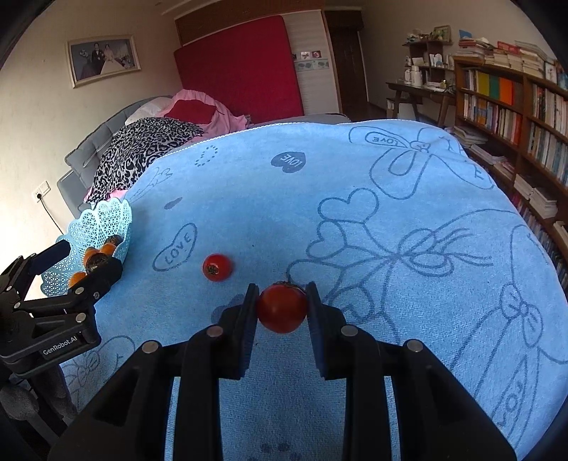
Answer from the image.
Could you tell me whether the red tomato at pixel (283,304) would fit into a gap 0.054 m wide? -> Yes
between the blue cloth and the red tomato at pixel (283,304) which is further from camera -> The blue cloth
